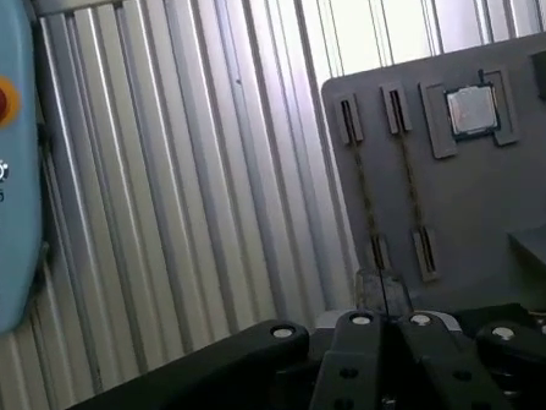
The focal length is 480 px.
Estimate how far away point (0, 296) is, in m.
0.35
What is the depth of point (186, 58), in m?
0.38
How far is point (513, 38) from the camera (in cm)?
36.3
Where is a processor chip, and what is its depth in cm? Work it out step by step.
Position in the image: (470, 104)
Opposite edges: (468, 86), (476, 135)
Span in pixels = √((476 − 468)² + (135 − 86)²) = 50 px
True span ≈ 3.6 cm
Depth = focal length × true span ÷ span in pixels = 480 × 3.6 ÷ 50 = 34.6 cm
